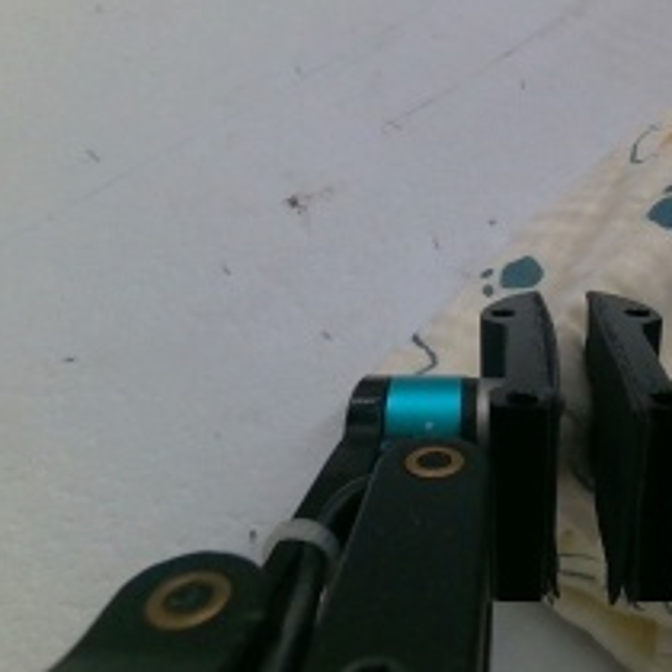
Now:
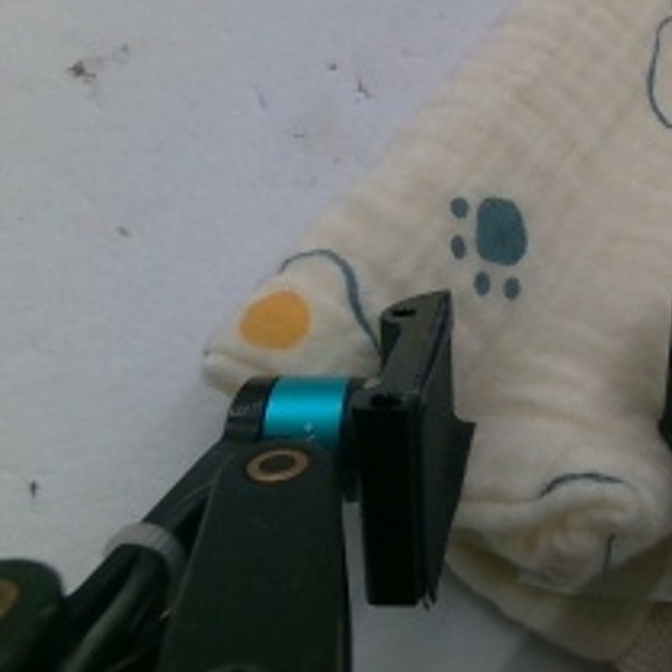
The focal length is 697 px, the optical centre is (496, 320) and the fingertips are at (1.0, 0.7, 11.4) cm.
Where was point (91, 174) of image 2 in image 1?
[301, 286]
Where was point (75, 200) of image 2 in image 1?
[288, 305]
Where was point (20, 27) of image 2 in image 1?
[249, 163]
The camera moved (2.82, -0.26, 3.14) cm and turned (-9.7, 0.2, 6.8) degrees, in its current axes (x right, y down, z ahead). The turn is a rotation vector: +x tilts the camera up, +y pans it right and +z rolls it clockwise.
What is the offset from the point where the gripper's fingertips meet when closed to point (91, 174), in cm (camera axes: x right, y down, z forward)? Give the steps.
Same point in image 1: (301, 286)
Lens distortion: small
Without the rotation = (301, 286) rotated by (9.7, -0.2, -6.8) degrees = (285, 190)
Parallax in x = 285 - 91 = 194 px
Pixels from centre = 285 - 496 = -211 px
Depth = (focal length * move right - pixels from centre * move ahead) / parallax = (697 * 2.82 - (-211) * 3.14) / 194 = (1965.54 - (-662.54)) / 194 = 2628.08 / 194 = 13.5 cm
Right of the camera = (x - centre x) * depth / focal length = (91 - 496) * 13.5 / 697 = -7.8 cm
Down from the camera = (y - centre y) * depth / focal length = (174 - 320) * 13.5 / 697 = -2.8 cm
Offset = (right, down, depth) - fingertips = (-7.8, -2.8, 13.5) - (1.0, 0.7, 11.4) = (-8.8, -3.5, 2.1) cm
Would closing now pinch that exact spot? no
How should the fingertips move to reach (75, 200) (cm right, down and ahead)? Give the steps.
Same point in image 1: (288, 305)
Lens distortion: small
Without the rotation = (288, 305) rotated by (9.7, -0.2, -6.8) degrees = (275, 211)
Parallax in x = 275 - 75 = 200 px
Pixels from centre = 275 - 496 = -221 px
Depth = (focal length * move right - pixels from centre * move ahead) / parallax = (697 * 2.82 - (-221) * 3.14) / 200 = (1965.54 - (-693.94)) / 200 = 2659.48 / 200 = 13.3 cm
Right of the camera = (x - centre x) * depth / focal length = (75 - 496) * 13.3 / 697 = -8.0 cm
Down from the camera = (y - centre y) * depth / focal length = (200 - 320) * 13.3 / 697 = -2.3 cm
Offset = (right, down, depth) - fingertips = (-8.0, -2.3, 13.3) - (1.0, 0.7, 11.4) = (-9.0, -3.0, 1.9) cm
Would closing now pinch that exact spot? no
